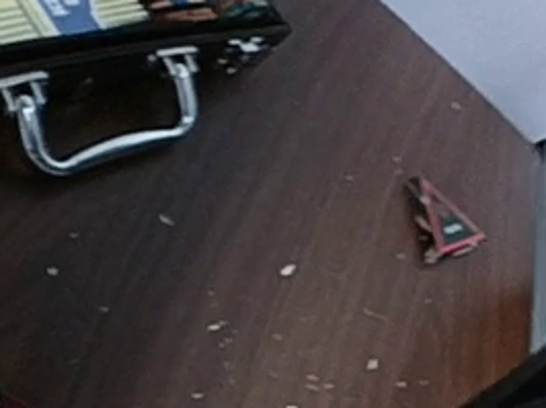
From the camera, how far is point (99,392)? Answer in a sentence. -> It's 249 mm away.
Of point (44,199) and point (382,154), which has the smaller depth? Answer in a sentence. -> Point (44,199) is closer.
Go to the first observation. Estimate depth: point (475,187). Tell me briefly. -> Estimated at 521 mm.
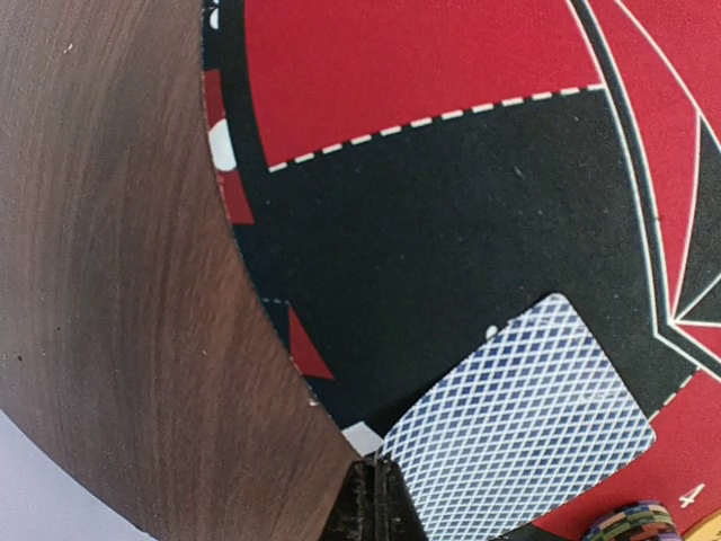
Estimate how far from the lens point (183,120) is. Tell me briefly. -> Maybe 96 mm.
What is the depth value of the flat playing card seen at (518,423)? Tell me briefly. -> About 95 mm.
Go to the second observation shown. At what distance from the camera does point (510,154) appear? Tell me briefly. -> Maybe 83 mm.
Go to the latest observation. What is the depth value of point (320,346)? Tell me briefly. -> 103 mm from the camera.
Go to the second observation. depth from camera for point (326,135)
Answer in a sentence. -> Point (326,135) sits about 89 mm away.
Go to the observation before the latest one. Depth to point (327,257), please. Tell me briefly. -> 371 mm, roughly.
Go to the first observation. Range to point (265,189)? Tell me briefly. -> Roughly 374 mm.
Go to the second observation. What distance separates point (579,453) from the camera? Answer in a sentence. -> Its depth is about 92 mm.
